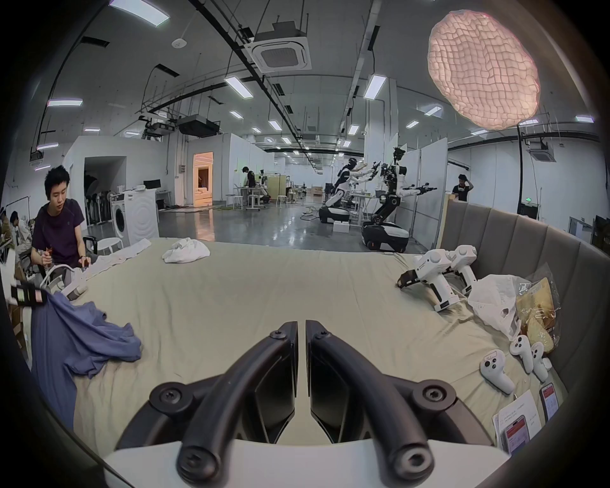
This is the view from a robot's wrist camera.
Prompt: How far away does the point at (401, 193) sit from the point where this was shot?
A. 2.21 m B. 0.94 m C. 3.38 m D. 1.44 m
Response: A. 2.21 m

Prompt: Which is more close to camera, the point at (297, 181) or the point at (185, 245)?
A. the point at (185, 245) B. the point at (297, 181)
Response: A. the point at (185, 245)

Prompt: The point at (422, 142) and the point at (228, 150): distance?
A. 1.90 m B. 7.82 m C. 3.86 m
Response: B. 7.82 m

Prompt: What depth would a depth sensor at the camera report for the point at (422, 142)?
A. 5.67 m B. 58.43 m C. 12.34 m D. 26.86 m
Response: A. 5.67 m

